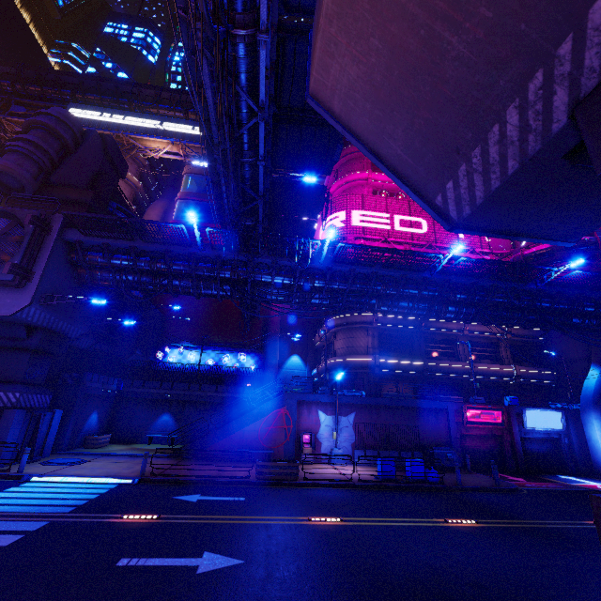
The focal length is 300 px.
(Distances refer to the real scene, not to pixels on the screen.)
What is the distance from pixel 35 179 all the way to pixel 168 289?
515 inches

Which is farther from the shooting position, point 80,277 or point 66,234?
point 80,277

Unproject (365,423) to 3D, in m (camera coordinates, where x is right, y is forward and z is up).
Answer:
(4.85, 22.34, -9.11)

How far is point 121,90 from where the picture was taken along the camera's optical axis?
44.4 m

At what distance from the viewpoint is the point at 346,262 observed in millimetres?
19203

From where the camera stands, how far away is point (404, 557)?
809cm

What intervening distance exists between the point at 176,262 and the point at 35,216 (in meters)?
7.37

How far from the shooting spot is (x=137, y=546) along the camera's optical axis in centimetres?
793

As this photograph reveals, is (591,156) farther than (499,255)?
No

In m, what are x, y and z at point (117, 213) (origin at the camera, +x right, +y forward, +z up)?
(-17.62, 28.98, 8.38)

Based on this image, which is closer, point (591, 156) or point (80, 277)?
point (591, 156)

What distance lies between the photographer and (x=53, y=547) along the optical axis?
765cm

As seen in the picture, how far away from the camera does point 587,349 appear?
29578 millimetres

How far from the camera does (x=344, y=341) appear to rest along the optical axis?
32.4 metres

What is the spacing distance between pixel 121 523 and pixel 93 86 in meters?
57.3

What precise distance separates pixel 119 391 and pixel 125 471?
13312 millimetres

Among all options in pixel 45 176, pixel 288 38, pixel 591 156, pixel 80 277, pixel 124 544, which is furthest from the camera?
pixel 45 176

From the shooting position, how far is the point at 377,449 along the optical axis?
21.8m

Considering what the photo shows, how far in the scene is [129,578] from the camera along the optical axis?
6434mm

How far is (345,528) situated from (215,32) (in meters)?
14.7

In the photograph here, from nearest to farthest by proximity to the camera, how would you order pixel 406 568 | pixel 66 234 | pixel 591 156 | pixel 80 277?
pixel 591 156 < pixel 406 568 < pixel 66 234 < pixel 80 277

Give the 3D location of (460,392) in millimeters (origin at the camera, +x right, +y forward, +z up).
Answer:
(16484, 30938, -9426)

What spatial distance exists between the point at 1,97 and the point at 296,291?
181 ft
